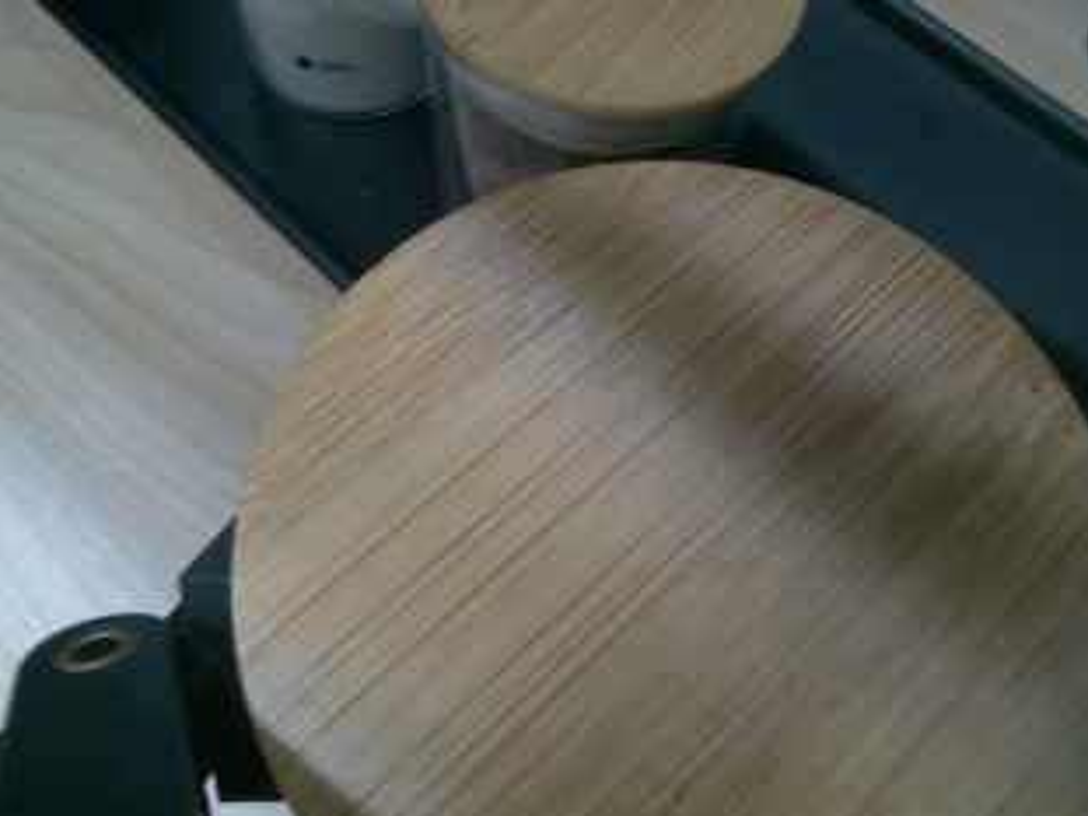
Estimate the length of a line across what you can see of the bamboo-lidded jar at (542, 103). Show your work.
Real size: about 5.5 cm
Opposite edges: (435, 103), (739, 103)
Size in the image = 739 - 435 = 304 px
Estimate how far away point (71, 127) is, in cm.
22.5
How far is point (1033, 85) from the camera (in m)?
0.24
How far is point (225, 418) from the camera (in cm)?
19.8
